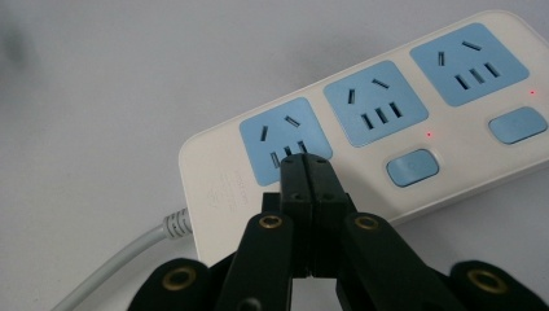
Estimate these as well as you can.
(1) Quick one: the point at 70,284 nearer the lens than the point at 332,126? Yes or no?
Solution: no
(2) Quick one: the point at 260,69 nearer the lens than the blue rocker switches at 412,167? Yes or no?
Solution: no
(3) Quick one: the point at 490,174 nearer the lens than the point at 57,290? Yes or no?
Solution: yes
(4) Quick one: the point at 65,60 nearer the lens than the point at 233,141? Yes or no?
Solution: no
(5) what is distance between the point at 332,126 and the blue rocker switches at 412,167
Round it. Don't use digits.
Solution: four centimetres
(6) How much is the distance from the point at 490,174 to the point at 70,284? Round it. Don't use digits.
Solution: twenty-one centimetres
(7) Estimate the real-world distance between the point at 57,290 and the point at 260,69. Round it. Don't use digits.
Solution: seventeen centimetres
